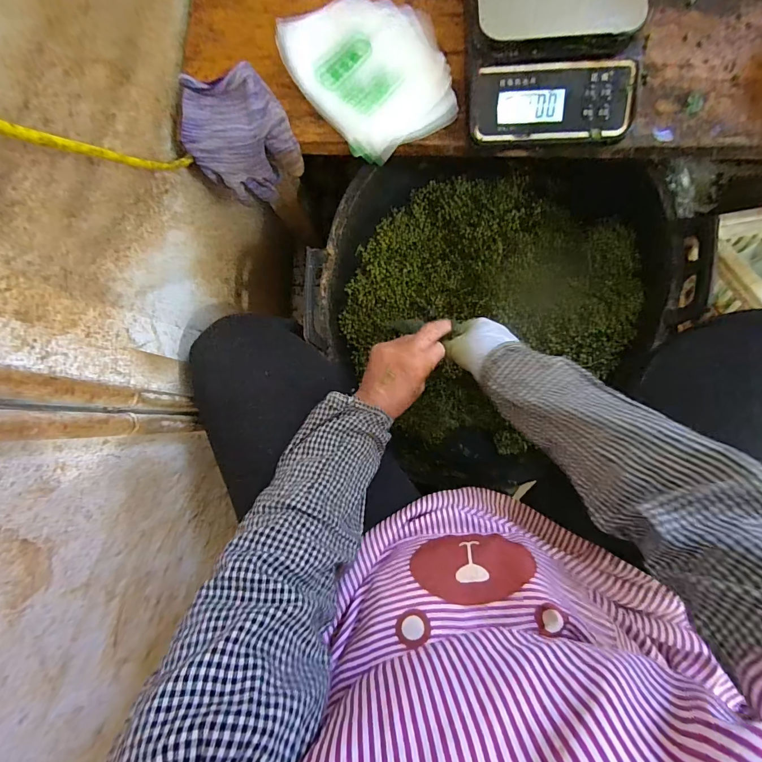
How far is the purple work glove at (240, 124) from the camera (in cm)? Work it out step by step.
Opposite edges: (242, 62), (243, 201)
Physical span ≈ 15.4 cm
Apparent span = √((243 − 242)² + (201 − 62)²) = 139 px
Focal length ≈ 380 px
Distance from the camera = focal length × physical span / apparent span = 380 × 15.4 / 139 = 42.1 cm
